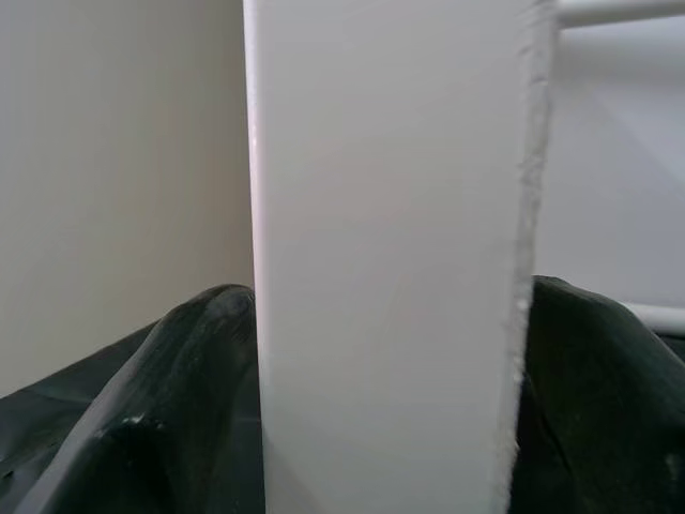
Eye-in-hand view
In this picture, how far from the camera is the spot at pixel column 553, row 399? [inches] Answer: 2.9 inches
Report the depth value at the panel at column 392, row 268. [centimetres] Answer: 6.2 centimetres
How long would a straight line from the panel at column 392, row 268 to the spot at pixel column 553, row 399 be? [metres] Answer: 0.039 metres
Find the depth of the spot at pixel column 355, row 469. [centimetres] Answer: 6.7 centimetres
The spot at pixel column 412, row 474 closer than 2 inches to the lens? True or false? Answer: false
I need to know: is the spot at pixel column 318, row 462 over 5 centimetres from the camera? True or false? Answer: true
